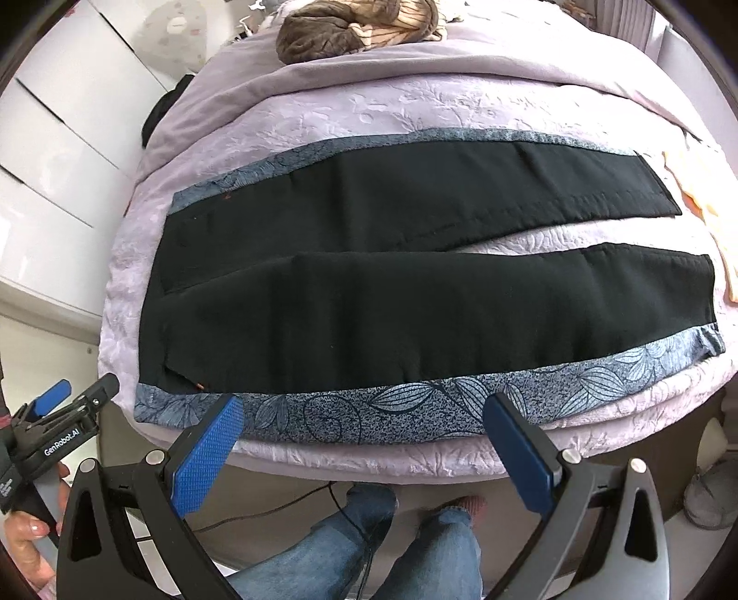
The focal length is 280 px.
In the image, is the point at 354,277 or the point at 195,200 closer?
the point at 354,277

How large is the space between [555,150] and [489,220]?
0.569ft

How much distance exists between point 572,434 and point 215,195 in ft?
1.765

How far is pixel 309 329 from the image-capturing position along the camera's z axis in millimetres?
257

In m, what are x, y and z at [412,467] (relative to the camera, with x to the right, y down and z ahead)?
(0.041, 0.133, 0.218)

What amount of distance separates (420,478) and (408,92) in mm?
520

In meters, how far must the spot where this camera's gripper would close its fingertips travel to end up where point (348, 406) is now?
0.103

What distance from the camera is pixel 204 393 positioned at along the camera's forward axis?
0.273 m

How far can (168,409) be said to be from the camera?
27.8 cm

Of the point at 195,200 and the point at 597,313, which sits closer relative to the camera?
the point at 597,313

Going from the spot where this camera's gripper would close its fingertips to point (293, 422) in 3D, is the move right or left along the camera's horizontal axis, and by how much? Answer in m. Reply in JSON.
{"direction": "left", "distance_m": 0.065}

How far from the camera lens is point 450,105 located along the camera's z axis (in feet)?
1.066

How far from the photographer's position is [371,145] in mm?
322

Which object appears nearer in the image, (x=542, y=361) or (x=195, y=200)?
(x=542, y=361)

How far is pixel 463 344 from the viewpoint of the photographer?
0.700 ft

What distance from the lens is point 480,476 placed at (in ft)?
0.696

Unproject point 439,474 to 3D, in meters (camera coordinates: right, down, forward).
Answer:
(0.066, 0.142, 0.215)

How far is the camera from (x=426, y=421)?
0.205m

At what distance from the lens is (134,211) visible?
0.432 metres

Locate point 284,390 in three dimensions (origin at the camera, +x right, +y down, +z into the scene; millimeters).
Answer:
(-74, 71, 249)

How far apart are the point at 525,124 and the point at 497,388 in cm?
36.4

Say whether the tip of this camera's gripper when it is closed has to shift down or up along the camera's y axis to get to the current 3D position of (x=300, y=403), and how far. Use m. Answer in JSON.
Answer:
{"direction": "down", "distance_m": 0.041}

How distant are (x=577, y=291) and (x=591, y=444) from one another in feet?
0.470

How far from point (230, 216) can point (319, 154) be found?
0.492 ft

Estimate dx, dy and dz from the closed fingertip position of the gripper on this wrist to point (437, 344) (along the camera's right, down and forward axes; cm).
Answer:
(5.6, -1.2, 8.9)
